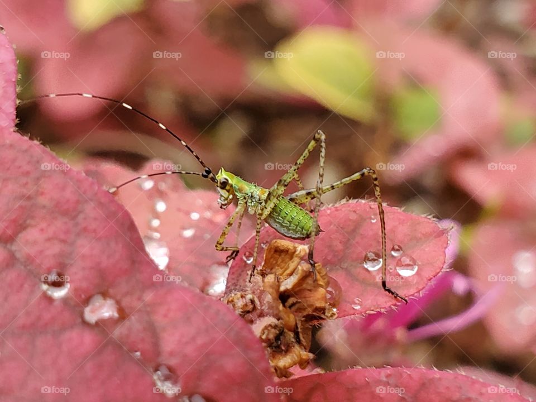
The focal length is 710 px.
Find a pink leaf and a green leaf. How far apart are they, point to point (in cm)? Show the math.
Pink leaf: at (353, 248), depth ~ 5.1 cm
Green leaf: at (329, 70), depth ~ 8.7 cm
Difference across the image ~ 2.0 cm
Depth difference = 8.7 - 5.1 = 3.6 cm
Total distance = sqrt(difference across the image**2 + depth difference**2) = sqrt(2.0**2 + 3.6**2) = 4.1 cm
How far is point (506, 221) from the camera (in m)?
0.08
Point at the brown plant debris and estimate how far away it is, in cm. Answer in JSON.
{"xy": [285, 304], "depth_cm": 5.0}
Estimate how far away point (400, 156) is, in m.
0.09
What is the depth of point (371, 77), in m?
0.09
